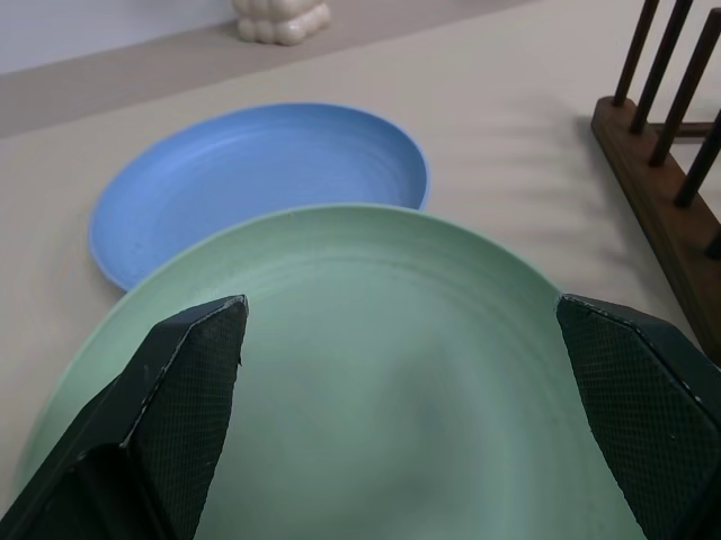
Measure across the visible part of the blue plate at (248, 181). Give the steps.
Actual span ≈ 18.8 cm
Endpoints: (88, 227), (408, 137)
Apparent span = √((408 − 88)² + (227 − 137)²) = 332 px
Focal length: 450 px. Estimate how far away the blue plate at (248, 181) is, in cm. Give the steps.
Depth = focal length × actual span / apparent span = 450 × 18.8 / 332 = 25.5 cm
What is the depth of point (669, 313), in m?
0.191
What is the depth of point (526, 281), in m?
0.164
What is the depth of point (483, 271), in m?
0.175
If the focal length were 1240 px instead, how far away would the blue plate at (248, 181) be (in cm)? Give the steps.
Depth = focal length × actual span / apparent span = 1240 × 18.8 / 332 = 70.2 cm
